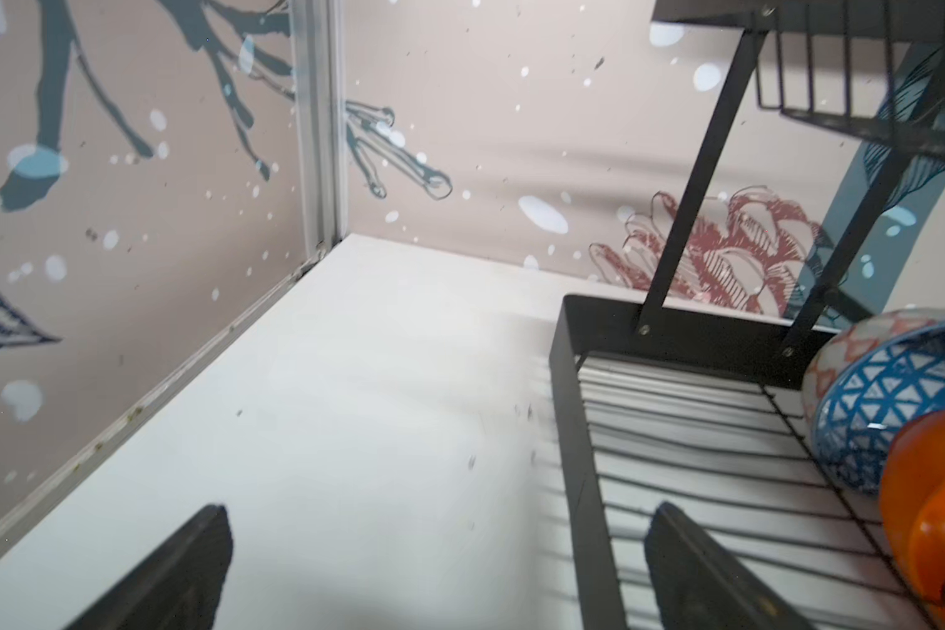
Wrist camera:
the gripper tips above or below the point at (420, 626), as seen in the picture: above
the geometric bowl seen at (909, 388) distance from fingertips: 289 mm
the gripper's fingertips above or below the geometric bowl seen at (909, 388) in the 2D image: below
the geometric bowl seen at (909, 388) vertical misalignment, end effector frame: down 63 mm
